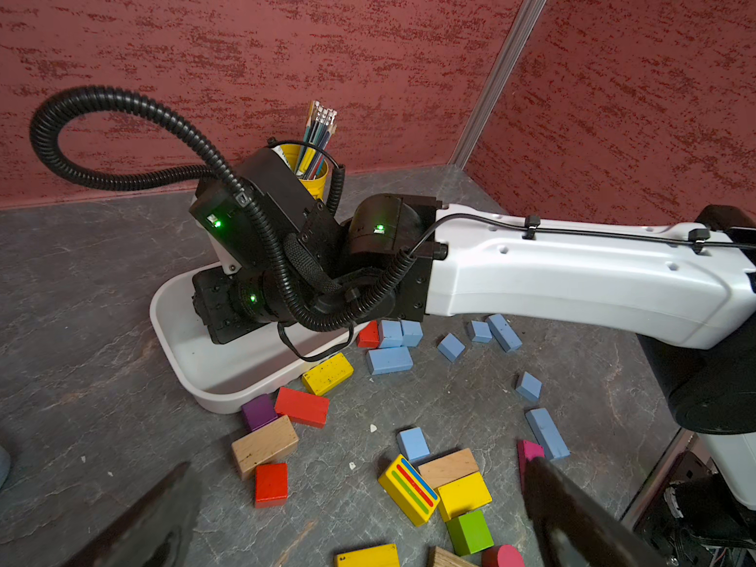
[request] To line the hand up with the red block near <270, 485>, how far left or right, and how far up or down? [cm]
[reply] 8.6 centimeters to the left and 20.6 centimeters down
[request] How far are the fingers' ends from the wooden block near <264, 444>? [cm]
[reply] 27.0 centimeters
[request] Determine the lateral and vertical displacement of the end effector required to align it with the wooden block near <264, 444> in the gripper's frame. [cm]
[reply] 9.8 centimeters to the left and 19.0 centimeters down
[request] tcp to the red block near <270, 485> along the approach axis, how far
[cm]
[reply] 13.5 centimeters
